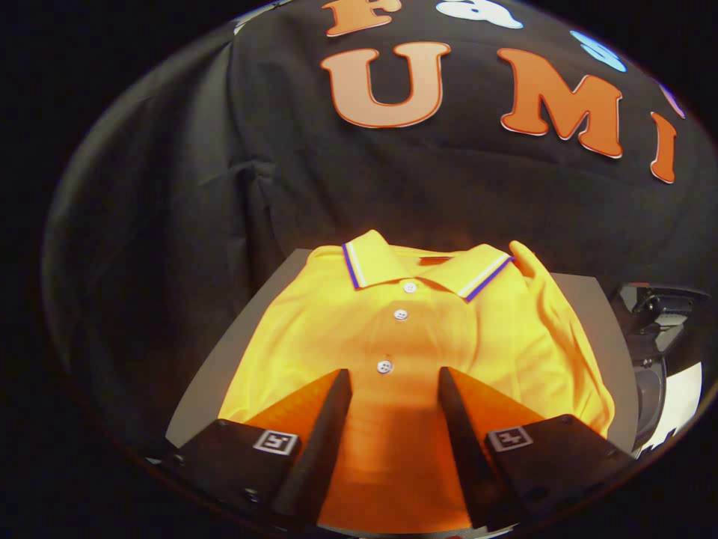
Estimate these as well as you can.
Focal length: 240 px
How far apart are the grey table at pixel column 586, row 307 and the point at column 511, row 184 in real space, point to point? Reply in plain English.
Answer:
Around 49.5 cm, point to point.
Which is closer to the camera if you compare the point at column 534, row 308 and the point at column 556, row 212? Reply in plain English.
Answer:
The point at column 534, row 308 is in front.
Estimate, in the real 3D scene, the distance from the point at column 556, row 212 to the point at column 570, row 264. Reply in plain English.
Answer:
Close to 23.9 cm.
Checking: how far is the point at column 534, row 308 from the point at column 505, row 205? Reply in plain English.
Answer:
I'd say 53.0 cm.
